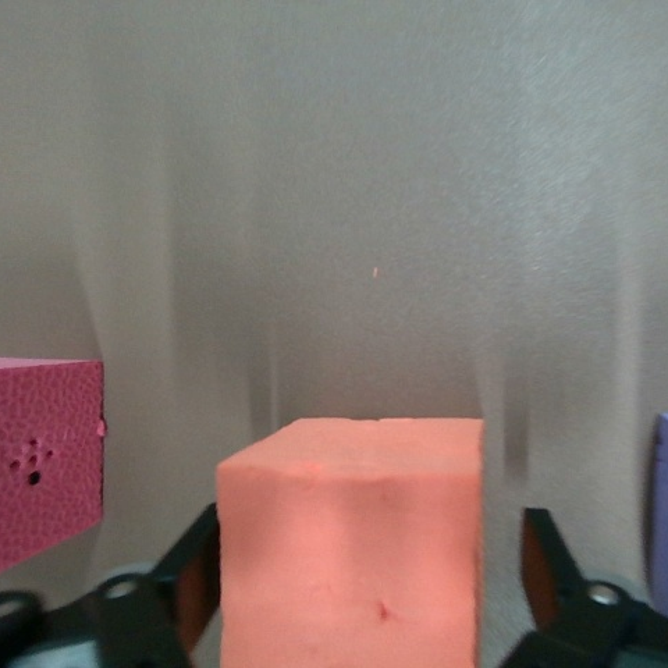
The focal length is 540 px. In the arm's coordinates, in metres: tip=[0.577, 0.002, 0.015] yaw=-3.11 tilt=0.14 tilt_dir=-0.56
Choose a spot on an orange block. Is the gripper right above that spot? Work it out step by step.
Orange block: at (348, 515)
Going straight down, the gripper lands at: (379, 543)
Gap right in the picture ≈ 0.000 m
Gap up in the picture ≈ 0.022 m
Picture right, in the arm's axes = (cos(yaw), sin(yaw)) = (cos(-3.11), sin(-3.11)) = (-1.000, -0.032)
Picture up, in the arm's axes = (-sin(yaw), cos(yaw)) = (0.032, -1.000)
Move = gap right · picture right + gap up · picture up = 0.000 · (-1.000, -0.032) + 0.022 · (0.032, -1.000) = (0.001, -0.022) m
New position = tip + move = (0.577, 0.002) + (0.001, -0.022) = (0.578, -0.020) m
Length of the move = √(0.001² + (-0.022)²) = 0.022 m
Lined up (within 0.02 m)? 0.022 ≥ 0.02, so no
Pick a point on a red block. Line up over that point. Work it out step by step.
Red block: at (34, 411)
Going straight down, the gripper lands at: (379, 543)
Gap right in the picture ≈ -0.107 m
Gap up in the picture ≈ 0.042 m
Picture right, in the arm's axes = (cos(yaw), sin(yaw)) = (cos(-3.11), sin(-3.11)) = (-1.000, -0.032)
Picture up, in the arm's axes = (-sin(yaw), cos(yaw)) = (0.032, -1.000)
Move = gap right · picture right + gap up · picture up = -0.107 · (-1.000, -0.032) + 0.042 · (0.032, -1.000) = (0.108, -0.039) m
New position = tip + move = (0.577, 0.002) + (0.108, -0.039) = (0.685, -0.037) m
Length of the move = √(0.108² + (-0.039)²) = 0.115 m
Lined up already (within 0.02 m)? 0.115 ≥ 0.02, so no
